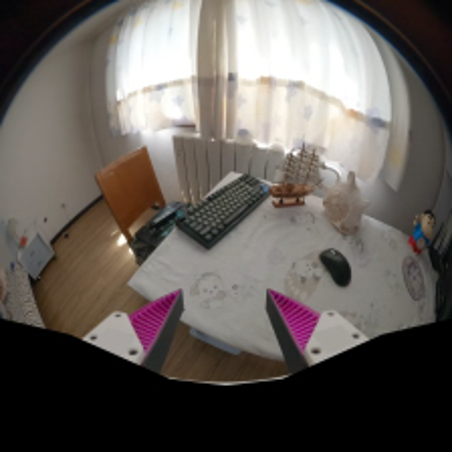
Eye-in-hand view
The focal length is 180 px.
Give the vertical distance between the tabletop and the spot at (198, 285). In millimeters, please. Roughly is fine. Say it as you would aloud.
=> zero millimetres
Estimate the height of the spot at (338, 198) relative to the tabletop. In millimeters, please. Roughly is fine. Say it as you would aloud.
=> eighty-six millimetres
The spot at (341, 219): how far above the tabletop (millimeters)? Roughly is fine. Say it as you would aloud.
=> thirty-five millimetres
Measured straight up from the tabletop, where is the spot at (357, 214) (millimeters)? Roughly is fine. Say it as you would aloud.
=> seventy-nine millimetres
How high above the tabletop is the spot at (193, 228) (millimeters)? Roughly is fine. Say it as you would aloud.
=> thirty-four millimetres
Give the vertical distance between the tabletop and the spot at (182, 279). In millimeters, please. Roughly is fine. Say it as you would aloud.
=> zero millimetres
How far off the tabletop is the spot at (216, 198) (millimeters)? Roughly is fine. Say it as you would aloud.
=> thirty-nine millimetres
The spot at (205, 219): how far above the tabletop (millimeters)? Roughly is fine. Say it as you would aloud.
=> thirty-five millimetres
